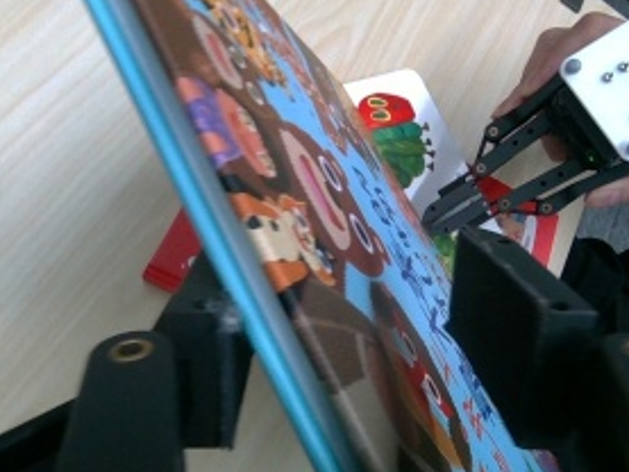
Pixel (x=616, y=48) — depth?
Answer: Depth: 8.3 in.
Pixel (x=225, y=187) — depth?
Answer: Depth: 2.7 in.
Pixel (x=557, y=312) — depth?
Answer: Depth: 2.9 in.
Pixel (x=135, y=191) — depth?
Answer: Depth: 11.7 in.
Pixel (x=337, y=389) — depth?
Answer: Depth: 2.6 in.
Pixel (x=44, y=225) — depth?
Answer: Depth: 10.9 in.
